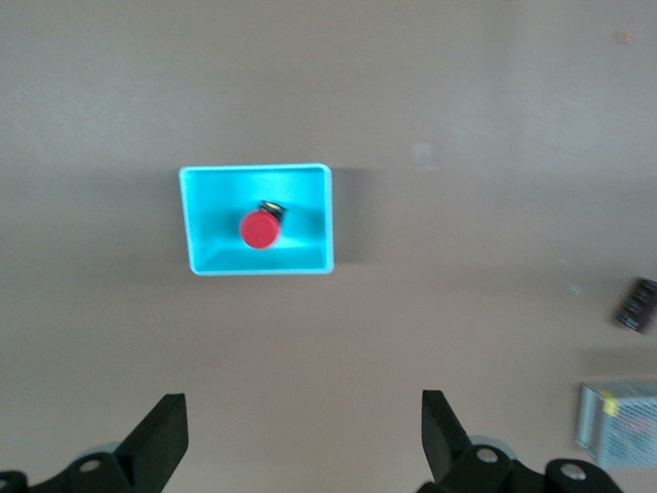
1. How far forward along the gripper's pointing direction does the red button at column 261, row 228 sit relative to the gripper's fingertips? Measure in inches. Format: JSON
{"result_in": 8.9}
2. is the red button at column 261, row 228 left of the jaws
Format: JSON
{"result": true}
